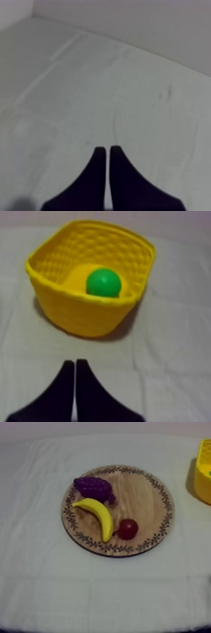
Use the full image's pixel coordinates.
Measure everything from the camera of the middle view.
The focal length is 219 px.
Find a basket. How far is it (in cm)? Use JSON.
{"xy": [74, 312], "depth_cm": 31.0}
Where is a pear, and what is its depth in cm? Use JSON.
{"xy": [103, 283], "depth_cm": 36.4}
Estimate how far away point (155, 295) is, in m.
0.45
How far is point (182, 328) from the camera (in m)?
0.40
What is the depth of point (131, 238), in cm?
40.6
